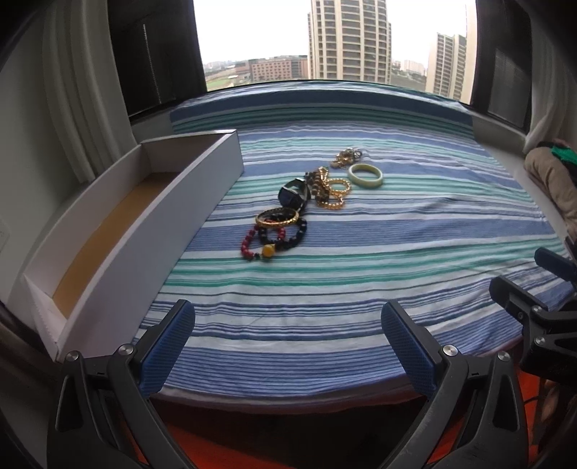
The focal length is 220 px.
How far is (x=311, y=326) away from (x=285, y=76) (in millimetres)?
869

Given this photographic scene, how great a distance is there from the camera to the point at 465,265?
26.1 cm

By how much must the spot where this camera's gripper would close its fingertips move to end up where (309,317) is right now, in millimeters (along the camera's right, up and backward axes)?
(27, -53, -105)

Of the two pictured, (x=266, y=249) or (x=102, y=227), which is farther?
(x=102, y=227)

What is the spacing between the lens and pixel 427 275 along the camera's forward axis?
0.846 ft

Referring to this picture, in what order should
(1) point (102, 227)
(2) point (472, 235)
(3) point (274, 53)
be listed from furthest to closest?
(3) point (274, 53), (1) point (102, 227), (2) point (472, 235)

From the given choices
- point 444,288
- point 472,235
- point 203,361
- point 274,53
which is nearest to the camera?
point 203,361

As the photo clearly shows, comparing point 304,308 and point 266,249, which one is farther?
point 266,249

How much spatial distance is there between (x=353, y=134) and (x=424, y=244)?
41.9 cm

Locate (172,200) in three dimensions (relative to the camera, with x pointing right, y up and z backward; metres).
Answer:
(-0.150, 0.051, -0.266)

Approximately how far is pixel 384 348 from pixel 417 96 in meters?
0.843

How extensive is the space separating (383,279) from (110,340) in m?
0.348

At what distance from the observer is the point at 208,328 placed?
9.10 inches

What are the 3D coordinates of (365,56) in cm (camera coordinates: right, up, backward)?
(32.4, 73.5, -62.7)

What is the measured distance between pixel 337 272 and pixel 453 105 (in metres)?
0.879

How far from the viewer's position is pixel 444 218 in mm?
331

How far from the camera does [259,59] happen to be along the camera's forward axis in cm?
64.5

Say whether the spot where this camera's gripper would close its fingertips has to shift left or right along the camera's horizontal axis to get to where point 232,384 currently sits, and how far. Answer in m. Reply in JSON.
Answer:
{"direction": "left", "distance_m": 0.054}

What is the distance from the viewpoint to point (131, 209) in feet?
1.323

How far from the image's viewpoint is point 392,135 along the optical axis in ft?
1.894

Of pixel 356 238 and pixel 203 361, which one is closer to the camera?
pixel 203 361

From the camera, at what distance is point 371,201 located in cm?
36.4

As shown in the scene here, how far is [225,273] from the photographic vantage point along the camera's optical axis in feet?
0.928

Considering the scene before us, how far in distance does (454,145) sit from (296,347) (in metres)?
0.815

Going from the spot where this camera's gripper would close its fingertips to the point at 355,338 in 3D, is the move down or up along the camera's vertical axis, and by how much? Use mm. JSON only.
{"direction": "down", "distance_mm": 72}

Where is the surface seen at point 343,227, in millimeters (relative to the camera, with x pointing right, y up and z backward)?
(86, 17, -325)

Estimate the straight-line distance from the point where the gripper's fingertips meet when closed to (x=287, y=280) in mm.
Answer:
140
